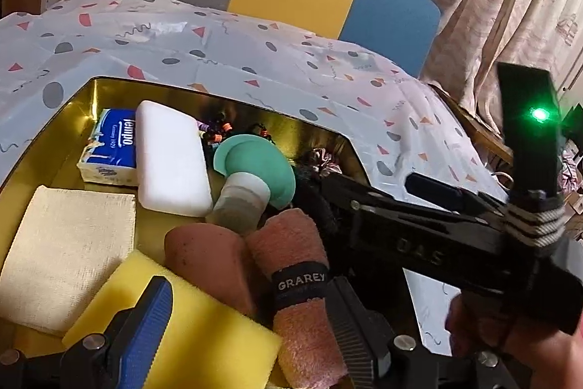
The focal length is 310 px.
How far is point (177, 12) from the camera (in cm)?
59.5
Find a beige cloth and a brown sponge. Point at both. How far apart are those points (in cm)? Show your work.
Beige cloth: at (65, 250), depth ≈ 17.2 cm
Brown sponge: at (210, 255), depth ≈ 18.0 cm
Offset in the image plane ≈ 9.6 cm
Depth offset = 18.0 - 17.2 = 0.8 cm
Distance = sqrt(offset in the image plane^2 + depth offset^2) = sqrt(9.6^2 + 0.8^2) = 9.6 cm
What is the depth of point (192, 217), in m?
0.229
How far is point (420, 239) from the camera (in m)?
0.114
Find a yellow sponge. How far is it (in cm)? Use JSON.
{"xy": [200, 355], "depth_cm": 13.9}
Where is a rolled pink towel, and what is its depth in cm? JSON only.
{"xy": [299, 299], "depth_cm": 17.8}
